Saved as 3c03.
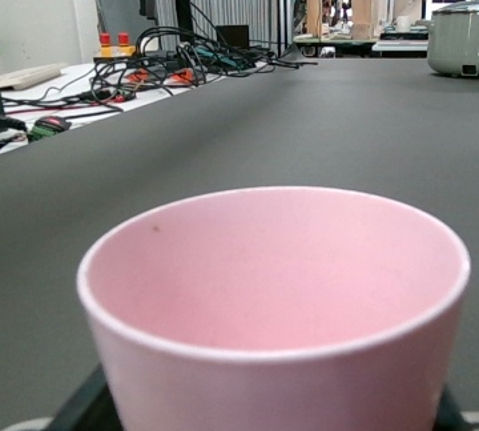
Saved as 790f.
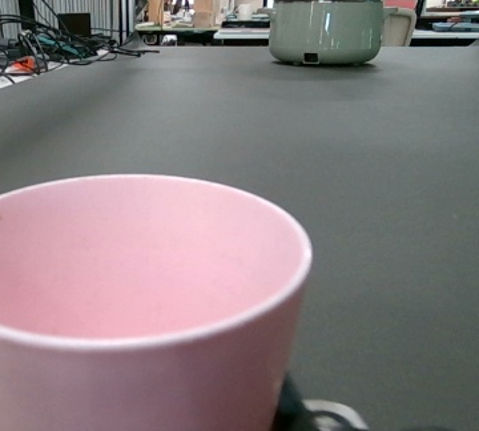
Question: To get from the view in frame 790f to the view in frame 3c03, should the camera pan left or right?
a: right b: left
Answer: b: left

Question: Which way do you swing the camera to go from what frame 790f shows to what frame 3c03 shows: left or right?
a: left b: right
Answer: a: left

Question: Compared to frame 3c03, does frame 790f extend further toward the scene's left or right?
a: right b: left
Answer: a: right

